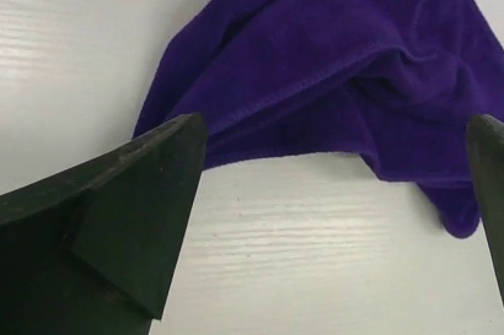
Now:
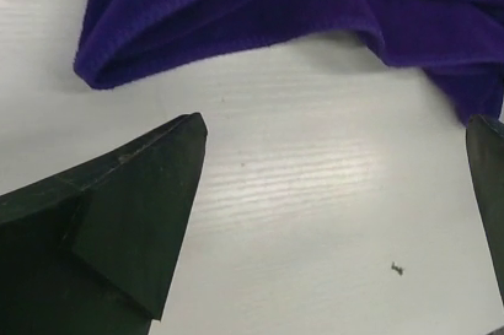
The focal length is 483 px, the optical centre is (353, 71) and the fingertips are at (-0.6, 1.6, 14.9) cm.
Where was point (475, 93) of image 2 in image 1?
[457, 206]
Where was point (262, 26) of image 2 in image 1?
[280, 140]
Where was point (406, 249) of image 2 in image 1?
out of view
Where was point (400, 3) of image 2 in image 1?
[397, 125]
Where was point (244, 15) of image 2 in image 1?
[265, 129]
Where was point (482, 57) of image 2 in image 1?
[464, 175]
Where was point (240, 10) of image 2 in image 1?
[262, 125]
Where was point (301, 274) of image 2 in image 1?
out of view
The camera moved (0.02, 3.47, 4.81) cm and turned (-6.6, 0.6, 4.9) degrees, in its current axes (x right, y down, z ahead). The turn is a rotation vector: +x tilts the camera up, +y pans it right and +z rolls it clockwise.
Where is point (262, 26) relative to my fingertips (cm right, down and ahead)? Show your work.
In image 1: (280, 140)
Lens distortion: small
Without the rotation = (280, 140) rotated by (6.6, -0.6, -4.9) degrees = (279, 90)
Shift in y = 90 − 26 = 64 px
Pixels from centre = 90 − 71 = 19 px
Depth = (focal length × move down − pixels from centre × move ahead) ÷ shift = (483 × 3.47 − 19 × 4.81) ÷ 64 = (1676.01 − 91.39) ÷ 64 = 1584.62 ÷ 64 = 24.8 cm
Right of the camera = (x − centre x) × depth ÷ focal length = (262 − 353) × 24.8 ÷ 483 = -4.7 cm
Down from the camera = (y − centre y) × depth ÷ focal length = (26 − 71) × 24.8 ÷ 483 = -2.3 cm
Offset = (right, down, depth) − fingertips = (-4.7, -2.3, 24.8) − (-0.6, 1.6, 14.9) = (-4.1, -3.9, 9.9) cm
Between the fingers? no
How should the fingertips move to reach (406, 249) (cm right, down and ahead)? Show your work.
In image 1: out of view, so can't triangulate
Depth ≈ 30.8 cm
Right of the camera = (x − centre x) × depth ÷ focal length = (406 − 353) × 30.8 ÷ 483 = 3.4 cm
Down from the camera = (y − centre y) × depth ÷ focal length = (249 − 71) × 30.8 ÷ 483 = 11.4 cm
Offset = (right, down, depth) − fingertips = (3.4, 11.4, 30.8) − (-0.6, 1.6, 14.9) = (4.0, 9.8, 15.9) cm
Between the fingers? no
